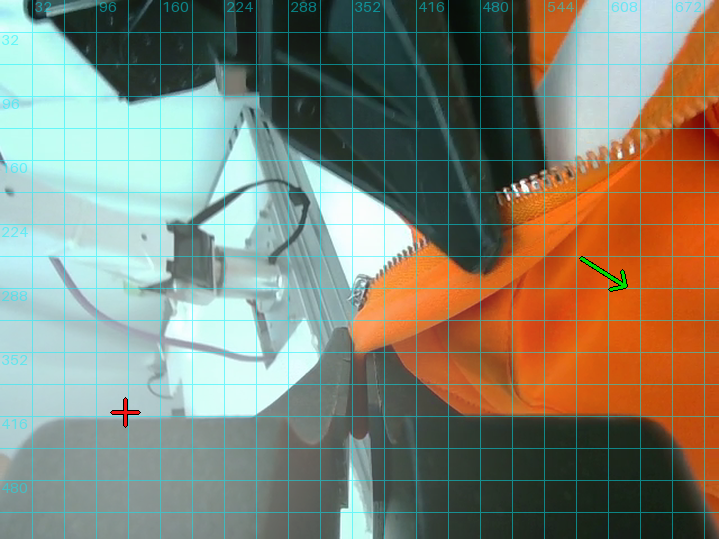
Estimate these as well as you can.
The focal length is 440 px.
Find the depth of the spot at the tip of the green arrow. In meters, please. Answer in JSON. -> {"value_m": 0.209}
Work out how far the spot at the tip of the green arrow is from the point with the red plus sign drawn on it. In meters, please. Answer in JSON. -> {"value_m": 1.594}
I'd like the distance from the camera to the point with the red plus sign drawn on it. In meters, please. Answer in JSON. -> {"value_m": 1.434}
